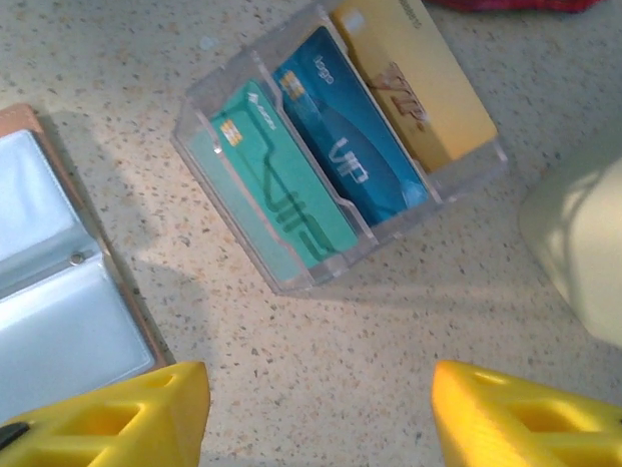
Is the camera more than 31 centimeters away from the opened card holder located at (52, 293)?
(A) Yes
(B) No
(B)
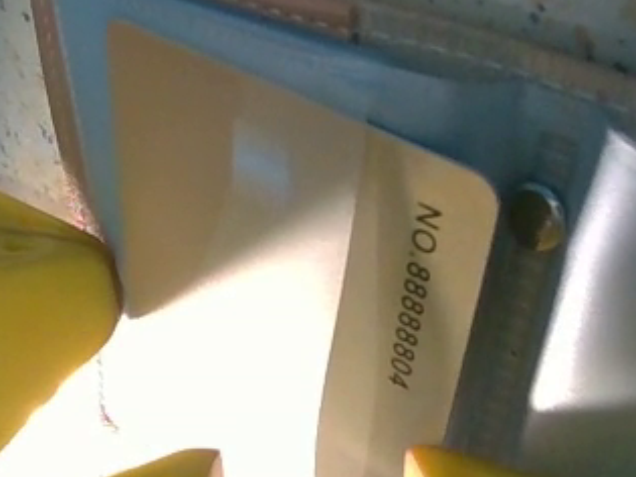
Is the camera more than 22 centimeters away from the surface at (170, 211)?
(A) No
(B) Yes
(A)
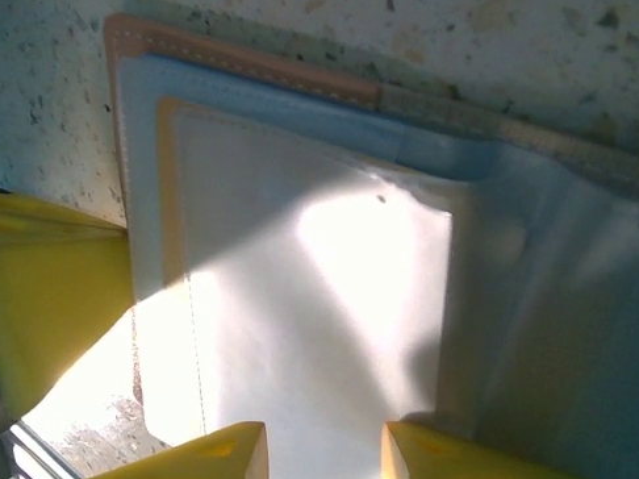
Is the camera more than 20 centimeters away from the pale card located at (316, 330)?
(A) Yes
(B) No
(B)
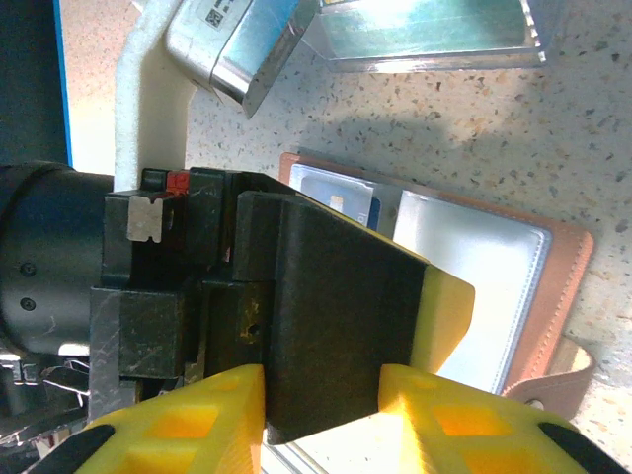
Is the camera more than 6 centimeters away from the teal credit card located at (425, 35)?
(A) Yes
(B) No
(A)
